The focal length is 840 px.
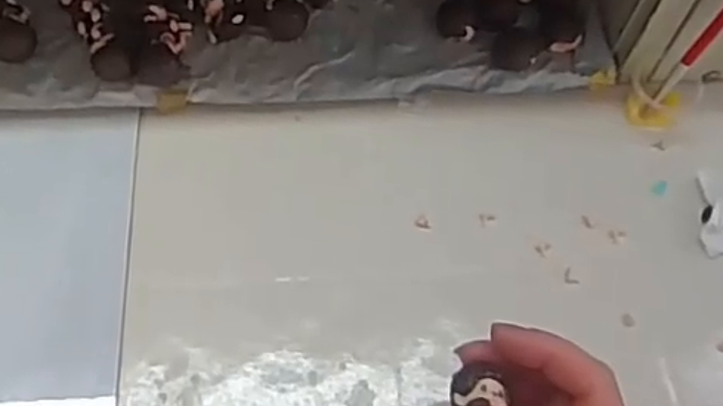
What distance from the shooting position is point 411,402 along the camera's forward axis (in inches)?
16.34

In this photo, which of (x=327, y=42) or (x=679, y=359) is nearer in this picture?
(x=679, y=359)

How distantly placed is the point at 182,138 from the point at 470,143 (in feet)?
0.527

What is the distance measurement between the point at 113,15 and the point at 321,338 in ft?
0.691

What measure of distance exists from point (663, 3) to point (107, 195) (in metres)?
0.310

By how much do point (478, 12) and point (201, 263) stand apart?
21.8 cm

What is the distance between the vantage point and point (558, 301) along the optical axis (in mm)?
439

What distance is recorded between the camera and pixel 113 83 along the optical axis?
455 mm

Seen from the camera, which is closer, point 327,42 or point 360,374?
point 360,374

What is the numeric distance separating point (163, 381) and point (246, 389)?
39 millimetres

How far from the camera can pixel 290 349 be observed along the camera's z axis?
0.423 metres

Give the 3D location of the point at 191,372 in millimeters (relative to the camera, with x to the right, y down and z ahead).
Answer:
(-81, 79, 414)

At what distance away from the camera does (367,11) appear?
0.499 m

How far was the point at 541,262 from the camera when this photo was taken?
447mm

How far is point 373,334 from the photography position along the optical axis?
429mm

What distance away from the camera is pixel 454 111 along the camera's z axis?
1.576 feet

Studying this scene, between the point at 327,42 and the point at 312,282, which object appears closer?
the point at 312,282

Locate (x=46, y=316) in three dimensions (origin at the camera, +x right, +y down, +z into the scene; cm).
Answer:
(-15.4, 5.4, 41.9)

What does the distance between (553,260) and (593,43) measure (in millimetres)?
136

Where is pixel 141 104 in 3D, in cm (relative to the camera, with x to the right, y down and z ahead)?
(-12.2, -5.6, 46.1)

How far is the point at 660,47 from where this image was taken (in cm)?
46.6
